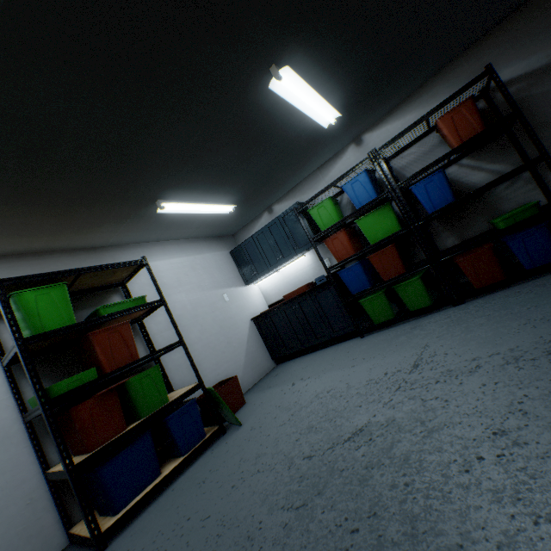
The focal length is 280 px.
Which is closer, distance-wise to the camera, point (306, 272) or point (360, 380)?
point (360, 380)

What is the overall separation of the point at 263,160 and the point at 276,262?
5.65ft

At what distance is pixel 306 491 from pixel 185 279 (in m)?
3.17

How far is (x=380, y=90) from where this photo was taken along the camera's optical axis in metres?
3.01

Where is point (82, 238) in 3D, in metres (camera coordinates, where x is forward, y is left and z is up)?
(2.95, 2.07, 0.39)

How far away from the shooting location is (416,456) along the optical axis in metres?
1.27

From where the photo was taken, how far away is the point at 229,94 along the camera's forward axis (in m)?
2.07

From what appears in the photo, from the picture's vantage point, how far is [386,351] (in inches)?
107

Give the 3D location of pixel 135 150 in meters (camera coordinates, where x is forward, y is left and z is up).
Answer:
(2.14, 1.09, 0.97)

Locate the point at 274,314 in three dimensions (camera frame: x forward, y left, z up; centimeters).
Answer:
(443, 2, -63)

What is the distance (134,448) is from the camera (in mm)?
2191

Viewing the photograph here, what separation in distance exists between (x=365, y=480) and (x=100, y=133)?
2555mm

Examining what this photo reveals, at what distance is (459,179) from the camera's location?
10.8ft

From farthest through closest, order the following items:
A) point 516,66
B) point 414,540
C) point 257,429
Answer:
point 516,66
point 257,429
point 414,540

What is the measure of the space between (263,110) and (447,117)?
1.92 meters

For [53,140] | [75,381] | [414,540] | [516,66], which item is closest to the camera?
[414,540]

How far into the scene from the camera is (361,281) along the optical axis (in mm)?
3592

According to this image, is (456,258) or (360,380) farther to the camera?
(456,258)

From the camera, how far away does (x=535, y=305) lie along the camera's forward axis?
2.13m

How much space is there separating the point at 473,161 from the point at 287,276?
297 cm

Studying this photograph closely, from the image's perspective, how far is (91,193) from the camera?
2.36m

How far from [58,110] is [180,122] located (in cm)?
77

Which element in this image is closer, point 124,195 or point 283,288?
point 124,195
